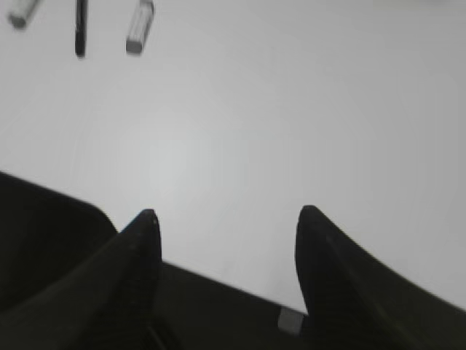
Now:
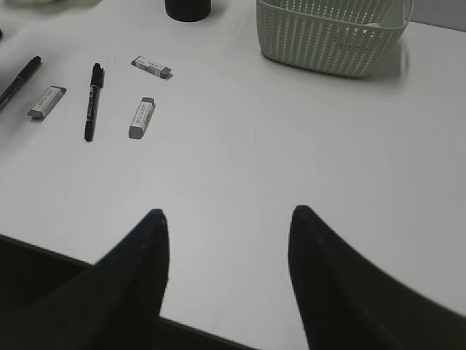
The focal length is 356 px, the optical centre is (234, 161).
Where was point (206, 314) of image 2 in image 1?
[212, 257]
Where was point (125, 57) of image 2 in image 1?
out of view
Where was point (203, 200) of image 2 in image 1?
[211, 133]
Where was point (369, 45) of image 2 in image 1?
out of view
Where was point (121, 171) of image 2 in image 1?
[118, 95]
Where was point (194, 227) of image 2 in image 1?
[201, 164]
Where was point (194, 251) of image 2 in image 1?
[201, 191]
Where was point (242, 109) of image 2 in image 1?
[259, 20]
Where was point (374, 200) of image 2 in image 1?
[403, 140]
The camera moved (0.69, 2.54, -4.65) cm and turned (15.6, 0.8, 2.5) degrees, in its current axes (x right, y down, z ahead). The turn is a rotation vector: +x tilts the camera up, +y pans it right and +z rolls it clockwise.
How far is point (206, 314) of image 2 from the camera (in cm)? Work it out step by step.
Match in image 1: (212, 257)
Lens distortion: small
Corrected for the turn = (212, 257) rotated by (-15.6, -0.8, -2.5) degrees = (211, 374)
Parallax in y = 374 - 314 = 60 px
Pixels from centre = 374 - 161 = 213 px
Depth = (focal length * move down - pixels from centre * move ahead) / parallax = (356 * 2.54 - 213 * (-4.65)) / 60 = (904.24 - (-990.45)) / 60 = 1894.69 / 60 = 31.6 cm
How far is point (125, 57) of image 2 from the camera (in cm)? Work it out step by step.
Match in image 1: out of view, so can't triangulate
Estimated depth ≈ 52.2 cm
